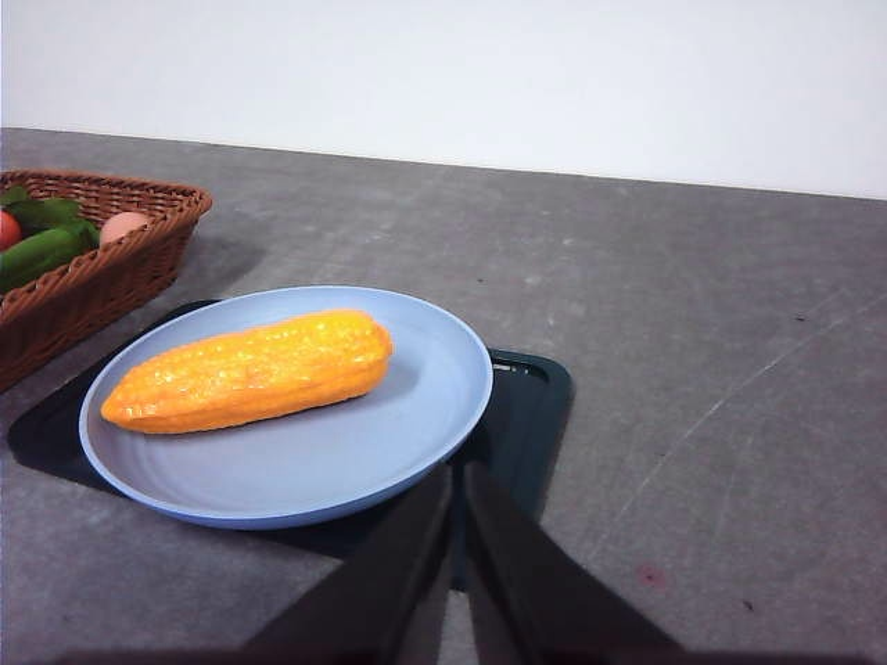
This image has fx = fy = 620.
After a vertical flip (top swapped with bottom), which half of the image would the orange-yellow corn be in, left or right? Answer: left
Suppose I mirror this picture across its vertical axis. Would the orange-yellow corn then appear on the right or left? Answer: right
